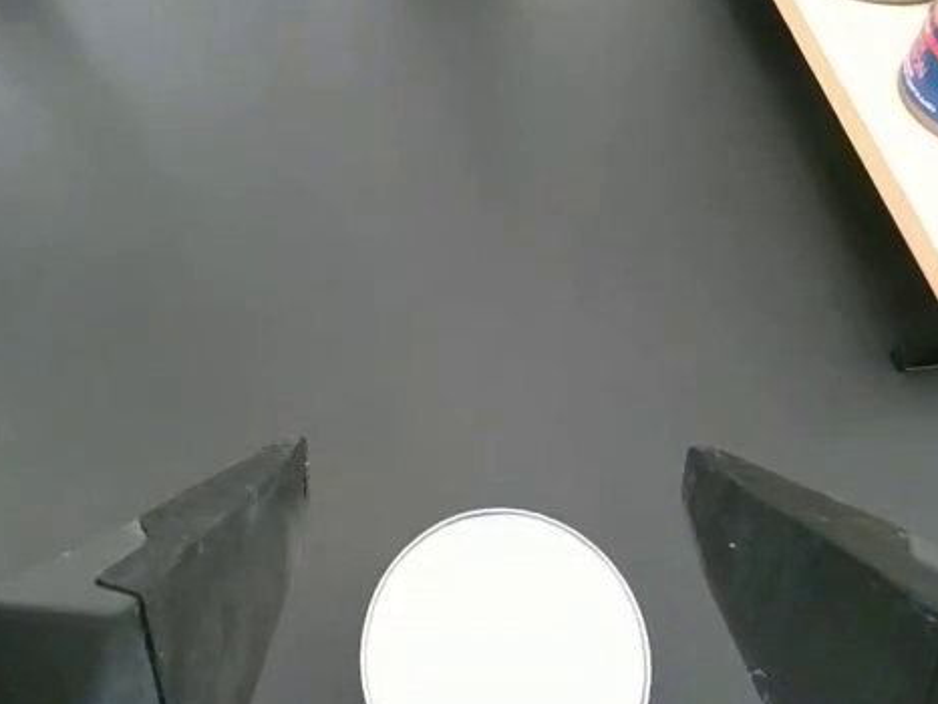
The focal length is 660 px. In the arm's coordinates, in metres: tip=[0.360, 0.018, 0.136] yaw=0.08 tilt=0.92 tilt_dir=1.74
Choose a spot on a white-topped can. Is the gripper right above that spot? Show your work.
White-topped can: pixel (498, 614)
Going straight down, the gripper lands at: (515, 598)
Error right in the picture ≈ -0.005 m
Error up in the picture ≈ -0.005 m
Picture right, in the arm's axes = (cos(yaw), sin(yaw)) = (cos(0.08), sin(0.08)) = (0.997, 0.080)
Picture up, in the arm's axes = (-sin(yaw), cos(yaw)) = (-0.080, 0.997)
Move = error right * picture right + error up * picture up = -0.005 * (0.997, 0.080) + (-0.005) * (-0.080, 0.997) = (-0.005, -0.005) m
New position = tip + move = (0.360, 0.018) + (-0.005, -0.005) = (0.355, 0.013) m
Distance to move = sqrt((-0.005)^2 + (-0.005)^2) = 0.007 m
Lined up (within 0.02 m)? 0.007 < 0.02, so yes
